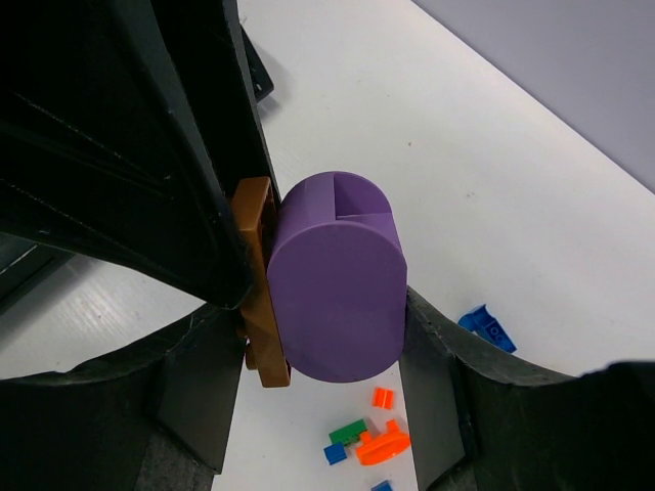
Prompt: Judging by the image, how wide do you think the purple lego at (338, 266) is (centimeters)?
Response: About 3.7 centimeters.

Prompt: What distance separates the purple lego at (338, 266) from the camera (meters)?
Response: About 0.106 meters.

